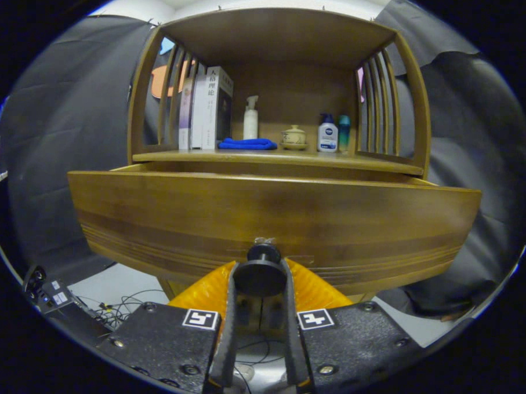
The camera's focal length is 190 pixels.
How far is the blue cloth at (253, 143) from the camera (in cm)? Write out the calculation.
Physical size ≈ 14.6 cm
Edge pixels: (219, 143), (276, 144)
Size in pixels = √((276 − 219)² + (144 − 143)²) = 57 px
Depth = focal length × physical size ÷ size in pixels = 190 × 14.6 ÷ 57 = 48.7 cm
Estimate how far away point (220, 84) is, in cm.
40.8
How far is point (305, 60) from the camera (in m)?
0.465
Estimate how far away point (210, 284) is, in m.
0.101
